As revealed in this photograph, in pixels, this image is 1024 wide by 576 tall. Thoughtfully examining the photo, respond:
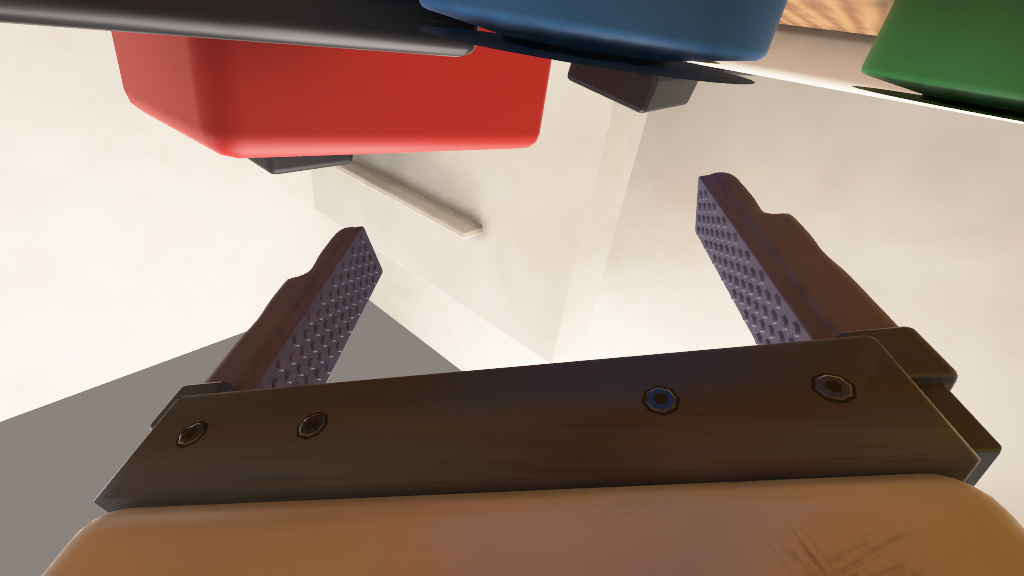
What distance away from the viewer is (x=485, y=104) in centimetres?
41.9

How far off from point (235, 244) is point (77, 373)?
36.13 inches

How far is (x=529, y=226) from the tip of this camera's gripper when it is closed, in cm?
96.4

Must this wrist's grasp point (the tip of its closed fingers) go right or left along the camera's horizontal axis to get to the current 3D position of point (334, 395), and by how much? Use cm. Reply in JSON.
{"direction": "left", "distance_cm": 3.3}

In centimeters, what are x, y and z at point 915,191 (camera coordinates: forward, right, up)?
(108.6, 98.9, 23.6)

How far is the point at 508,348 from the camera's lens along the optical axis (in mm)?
2305

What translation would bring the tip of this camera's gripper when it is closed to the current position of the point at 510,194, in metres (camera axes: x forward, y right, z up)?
(0.961, -0.008, 0.214)

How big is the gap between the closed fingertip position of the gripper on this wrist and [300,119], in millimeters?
227

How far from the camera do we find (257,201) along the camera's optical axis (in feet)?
7.927

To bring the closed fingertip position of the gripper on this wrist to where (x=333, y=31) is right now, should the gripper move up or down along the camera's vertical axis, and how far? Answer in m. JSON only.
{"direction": "up", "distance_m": 0.066}

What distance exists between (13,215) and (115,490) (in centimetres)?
255.2

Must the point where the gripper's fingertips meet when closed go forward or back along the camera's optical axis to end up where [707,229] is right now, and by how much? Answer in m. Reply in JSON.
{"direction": "back", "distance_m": 0.019}

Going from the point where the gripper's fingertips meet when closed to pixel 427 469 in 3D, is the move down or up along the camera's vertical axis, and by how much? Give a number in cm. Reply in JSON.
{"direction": "down", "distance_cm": 4.4}

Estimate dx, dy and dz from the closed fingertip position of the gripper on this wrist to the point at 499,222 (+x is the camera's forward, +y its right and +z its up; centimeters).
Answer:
(101.8, -3.8, 15.2)

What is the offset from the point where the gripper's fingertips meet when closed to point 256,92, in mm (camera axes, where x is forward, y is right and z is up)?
(120, -161, 99)

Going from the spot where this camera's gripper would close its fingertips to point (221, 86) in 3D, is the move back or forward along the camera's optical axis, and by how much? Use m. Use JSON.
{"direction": "forward", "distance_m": 0.108}

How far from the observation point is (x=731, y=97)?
1277 millimetres

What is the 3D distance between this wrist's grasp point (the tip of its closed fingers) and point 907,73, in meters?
0.162

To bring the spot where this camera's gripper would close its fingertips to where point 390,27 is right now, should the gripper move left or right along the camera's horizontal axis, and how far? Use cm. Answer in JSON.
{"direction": "left", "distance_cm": 4.9}

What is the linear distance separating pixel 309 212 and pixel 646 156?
2049 millimetres
